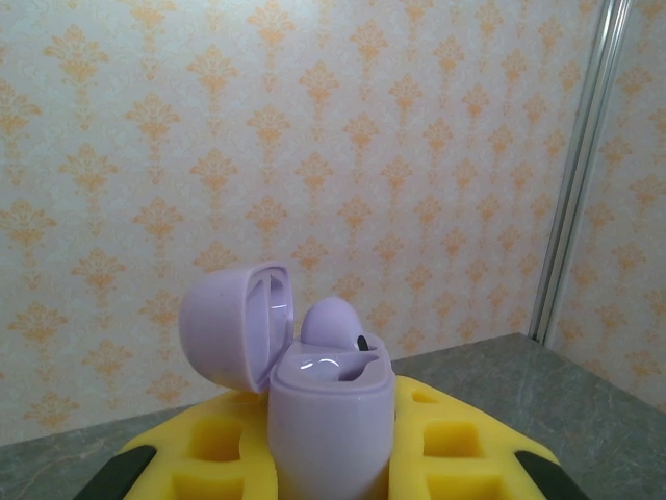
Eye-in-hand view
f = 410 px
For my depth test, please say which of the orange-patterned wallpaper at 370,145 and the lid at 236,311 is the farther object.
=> the orange-patterned wallpaper
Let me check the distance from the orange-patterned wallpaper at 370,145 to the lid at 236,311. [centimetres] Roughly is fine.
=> roughly 59 centimetres
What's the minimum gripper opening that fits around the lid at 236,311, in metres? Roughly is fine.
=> roughly 0.02 metres
